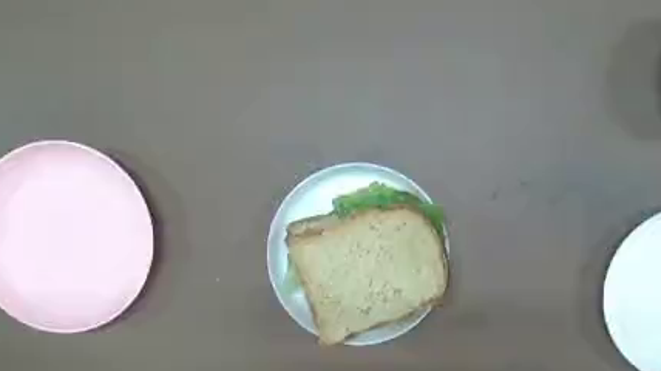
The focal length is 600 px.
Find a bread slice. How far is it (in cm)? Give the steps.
Location: (371, 266)
Edge pixels: (305, 287), (441, 239)
Apparent span = √((441 - 305)² + (287 - 239)²) = 144 px
Physical span ≈ 13.8 cm
Depth = focal length · physical span / apparent span = 600 · 13.8 / 144 = 57.5 cm
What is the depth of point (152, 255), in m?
0.617
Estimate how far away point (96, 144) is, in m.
0.629
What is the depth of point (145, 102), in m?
0.621
